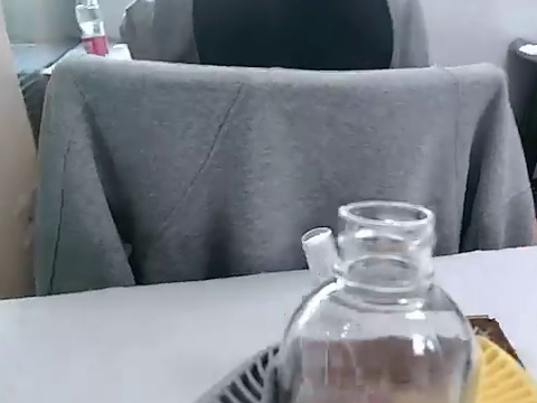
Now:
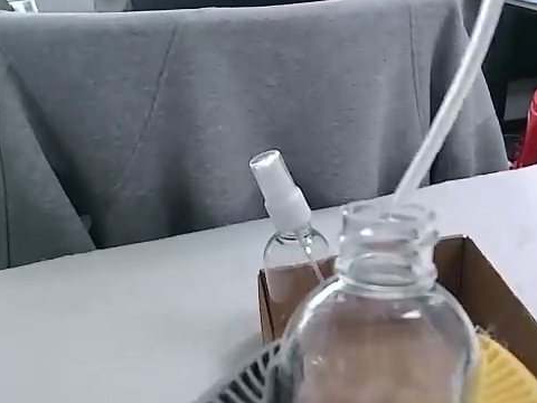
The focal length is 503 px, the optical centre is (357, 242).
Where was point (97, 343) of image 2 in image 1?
[134, 379]
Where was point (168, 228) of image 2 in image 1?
[205, 271]
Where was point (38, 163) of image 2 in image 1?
[96, 197]
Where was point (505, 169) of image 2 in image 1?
[533, 244]
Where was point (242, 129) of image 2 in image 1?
[289, 183]
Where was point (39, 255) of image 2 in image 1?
[83, 280]
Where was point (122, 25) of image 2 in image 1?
[195, 80]
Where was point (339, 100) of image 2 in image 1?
[383, 165]
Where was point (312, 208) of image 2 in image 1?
hidden
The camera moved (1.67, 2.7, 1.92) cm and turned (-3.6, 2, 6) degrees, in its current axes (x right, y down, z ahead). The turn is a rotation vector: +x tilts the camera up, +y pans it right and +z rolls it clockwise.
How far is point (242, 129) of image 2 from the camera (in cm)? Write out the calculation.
Same point in image 1: (289, 183)
Lens distortion: small
With the camera's turn undone = (289, 183) rotated by (3.6, -2, -6) degrees = (263, 159)
Shift in y = 159 − 129 = 30 px
Pixels from centre = 159 − 242 = -83 px
Depth = (focal length × move down − pixels from centre × move ahead) ÷ shift = (503 × 2.7 − (-83) × 1.92) ÷ 30 = (1358.1 − (-159.36)) ÷ 30 = 1517.46 ÷ 30 = 50.6 cm
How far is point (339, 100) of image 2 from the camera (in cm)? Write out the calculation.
Same point in image 1: (383, 165)
Lens distortion: small
With the camera's turn undone = (383, 165) rotated by (3.6, -2, -6) degrees = (356, 131)
Shift in y = 131 − 100 = 31 px
Pixels from centre = 131 − 242 = -111 px
Depth = (focal length × move down − pixels from centre × move ahead) ÷ shift = (503 × 2.7 − (-111) × 1.92) ÷ 31 = (1358.1 − (-213.12)) ÷ 31 = 1571.22 ÷ 31 = 50.7 cm
